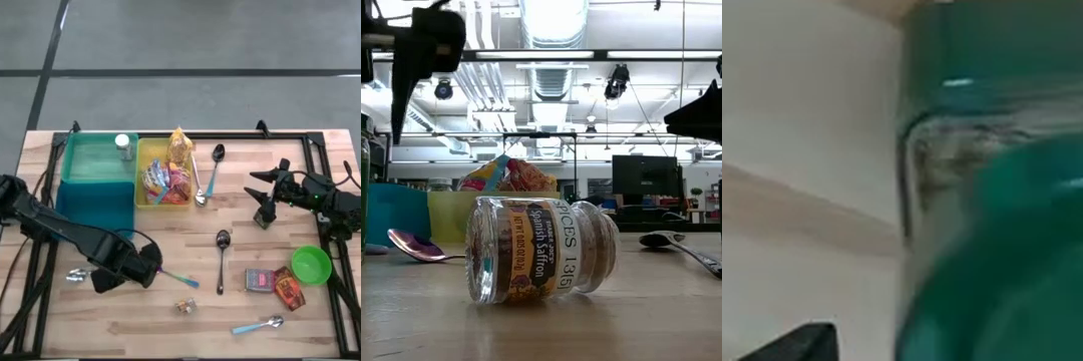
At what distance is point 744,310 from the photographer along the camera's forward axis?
0.199 metres

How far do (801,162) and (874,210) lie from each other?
0.020 metres

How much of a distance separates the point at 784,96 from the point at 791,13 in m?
0.018

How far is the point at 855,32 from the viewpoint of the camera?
0.558 ft

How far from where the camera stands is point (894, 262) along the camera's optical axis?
19.2 centimetres

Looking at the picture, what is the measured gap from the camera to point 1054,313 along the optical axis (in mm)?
75

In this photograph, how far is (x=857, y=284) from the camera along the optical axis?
0.195 meters

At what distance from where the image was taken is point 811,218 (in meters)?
0.188

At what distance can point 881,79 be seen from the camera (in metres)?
0.174

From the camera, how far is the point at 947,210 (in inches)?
3.20

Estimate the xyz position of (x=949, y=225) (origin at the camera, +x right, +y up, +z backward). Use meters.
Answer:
(0.005, -0.004, -0.078)

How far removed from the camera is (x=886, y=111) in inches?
6.97

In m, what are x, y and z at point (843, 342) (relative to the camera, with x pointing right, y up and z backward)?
(-0.014, -0.041, -0.203)

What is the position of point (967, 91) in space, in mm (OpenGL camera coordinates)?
(9, 11, -103)
